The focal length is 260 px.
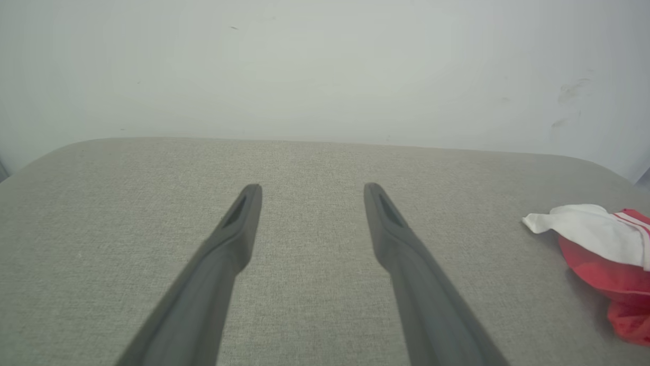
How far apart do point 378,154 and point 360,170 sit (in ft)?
0.241

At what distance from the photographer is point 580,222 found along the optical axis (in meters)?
0.272

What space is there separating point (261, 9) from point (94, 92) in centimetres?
39.8

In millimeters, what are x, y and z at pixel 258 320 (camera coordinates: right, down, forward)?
(-52, 106, 202)

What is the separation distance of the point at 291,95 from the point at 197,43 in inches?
8.16

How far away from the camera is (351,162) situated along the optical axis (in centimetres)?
40.7

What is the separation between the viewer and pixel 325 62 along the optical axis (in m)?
0.535

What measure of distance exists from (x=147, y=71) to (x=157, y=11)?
11.8cm

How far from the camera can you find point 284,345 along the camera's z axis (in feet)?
0.628

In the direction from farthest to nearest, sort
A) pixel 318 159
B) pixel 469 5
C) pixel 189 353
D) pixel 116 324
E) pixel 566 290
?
pixel 469 5 → pixel 318 159 → pixel 566 290 → pixel 116 324 → pixel 189 353

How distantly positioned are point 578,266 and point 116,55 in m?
0.792

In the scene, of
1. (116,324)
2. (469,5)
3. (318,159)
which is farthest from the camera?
(469,5)

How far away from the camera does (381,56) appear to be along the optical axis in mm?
542

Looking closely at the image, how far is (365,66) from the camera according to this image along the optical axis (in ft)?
1.803

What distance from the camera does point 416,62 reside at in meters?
0.556

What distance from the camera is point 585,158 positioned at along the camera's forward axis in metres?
0.769

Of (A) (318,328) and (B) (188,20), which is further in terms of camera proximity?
(B) (188,20)

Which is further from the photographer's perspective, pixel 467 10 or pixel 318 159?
pixel 467 10

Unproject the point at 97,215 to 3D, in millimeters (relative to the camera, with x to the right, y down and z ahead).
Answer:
(-243, 35, 267)

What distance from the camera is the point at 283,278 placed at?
9.06 inches

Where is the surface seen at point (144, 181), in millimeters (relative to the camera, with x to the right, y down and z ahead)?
(-228, -2, 319)

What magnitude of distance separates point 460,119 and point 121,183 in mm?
701

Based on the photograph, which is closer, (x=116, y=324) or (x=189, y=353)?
(x=189, y=353)
